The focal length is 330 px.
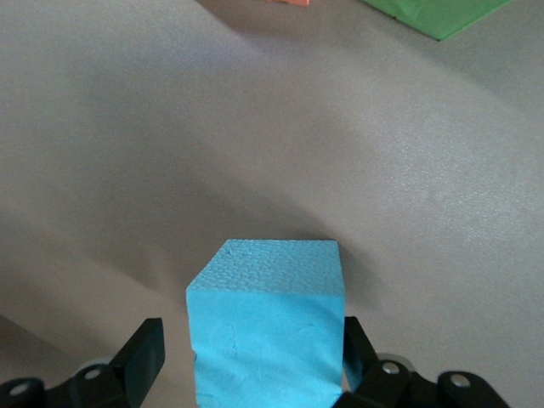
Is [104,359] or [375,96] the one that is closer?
[375,96]

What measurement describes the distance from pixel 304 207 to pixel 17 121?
0.538ft

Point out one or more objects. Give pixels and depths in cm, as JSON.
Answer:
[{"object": "light blue block", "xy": [268, 328], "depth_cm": 10.9}]

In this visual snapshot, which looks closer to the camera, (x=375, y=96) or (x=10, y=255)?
(x=375, y=96)

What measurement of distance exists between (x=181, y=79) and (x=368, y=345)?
146 millimetres

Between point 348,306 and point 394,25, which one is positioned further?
point 348,306

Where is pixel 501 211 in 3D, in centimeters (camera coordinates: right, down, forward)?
(10.8, 0.3, 15.5)

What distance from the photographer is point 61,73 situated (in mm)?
169

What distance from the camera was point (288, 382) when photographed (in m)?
0.116

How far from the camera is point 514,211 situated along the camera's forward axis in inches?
6.08

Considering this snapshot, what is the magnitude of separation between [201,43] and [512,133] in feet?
0.489

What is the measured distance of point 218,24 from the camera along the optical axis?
15.3cm

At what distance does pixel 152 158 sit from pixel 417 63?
0.448 ft

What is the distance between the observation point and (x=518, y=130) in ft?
0.480

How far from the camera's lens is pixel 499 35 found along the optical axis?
0.139m

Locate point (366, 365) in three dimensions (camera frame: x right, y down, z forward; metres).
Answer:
(0.032, 0.056, 0.114)

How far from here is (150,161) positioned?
174 millimetres

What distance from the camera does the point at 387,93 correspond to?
0.492 feet
